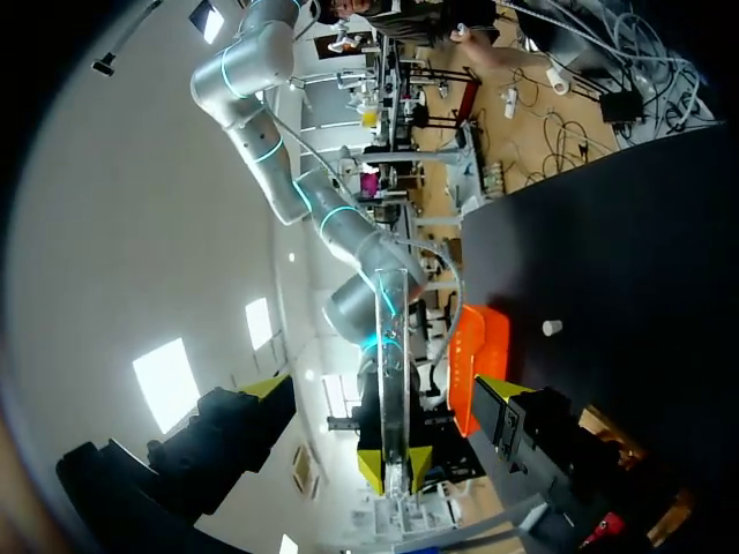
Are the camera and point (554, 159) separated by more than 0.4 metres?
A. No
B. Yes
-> B.
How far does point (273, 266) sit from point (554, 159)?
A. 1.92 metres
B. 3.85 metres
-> B.
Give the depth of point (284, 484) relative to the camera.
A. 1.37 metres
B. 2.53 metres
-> B.
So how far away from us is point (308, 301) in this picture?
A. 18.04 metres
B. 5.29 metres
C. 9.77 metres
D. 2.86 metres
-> B.
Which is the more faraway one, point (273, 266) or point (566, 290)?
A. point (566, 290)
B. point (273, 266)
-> B.
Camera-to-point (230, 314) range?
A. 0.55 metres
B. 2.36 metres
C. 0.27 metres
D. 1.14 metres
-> B.
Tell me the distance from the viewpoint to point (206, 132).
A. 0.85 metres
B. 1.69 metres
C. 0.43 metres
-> B.
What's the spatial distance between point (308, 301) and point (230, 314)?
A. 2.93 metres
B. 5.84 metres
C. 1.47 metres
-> A.
